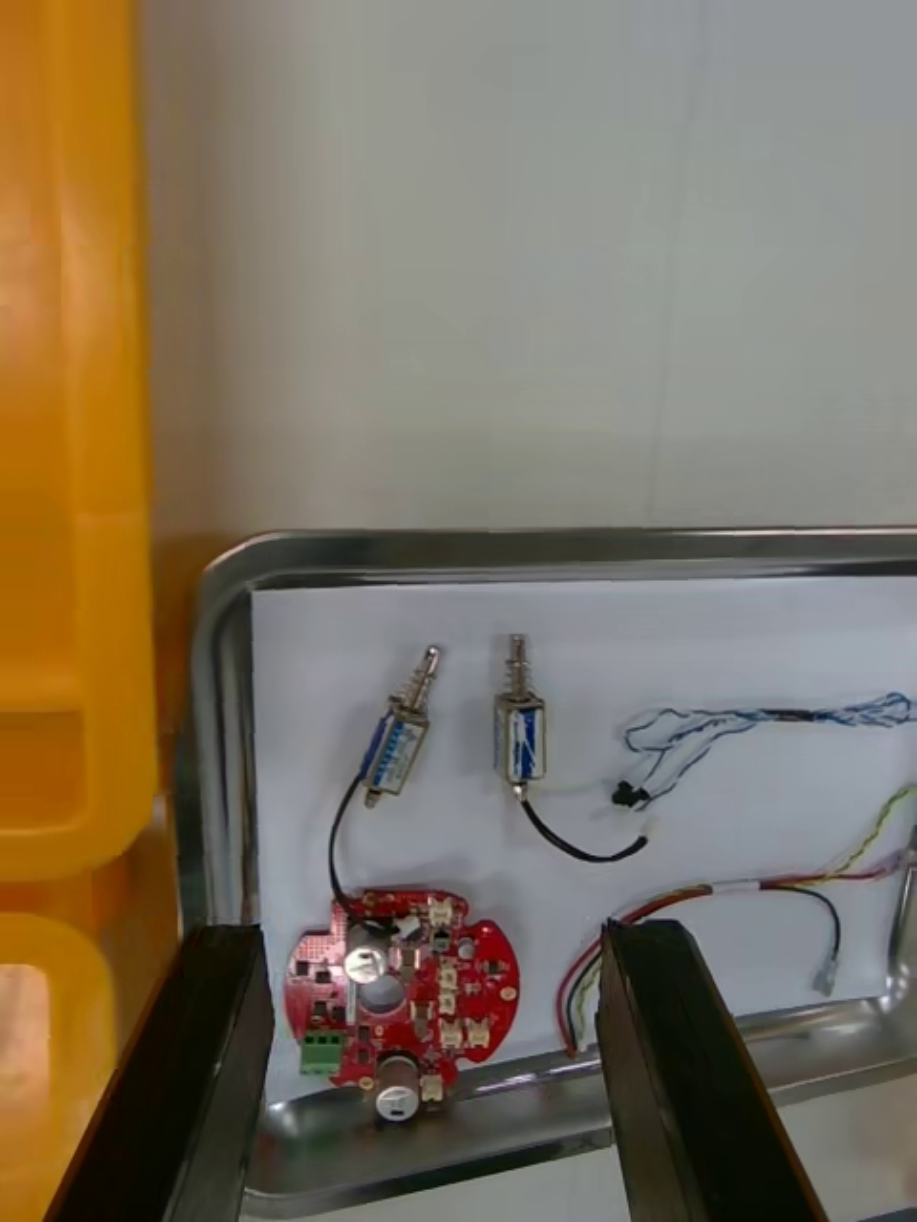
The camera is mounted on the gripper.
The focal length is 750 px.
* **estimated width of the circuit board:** 9.1 centimeters.
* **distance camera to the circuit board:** 28.8 centimeters.
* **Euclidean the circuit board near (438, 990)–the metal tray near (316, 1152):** 7.8 centimeters.
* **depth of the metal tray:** 28.6 centimeters.
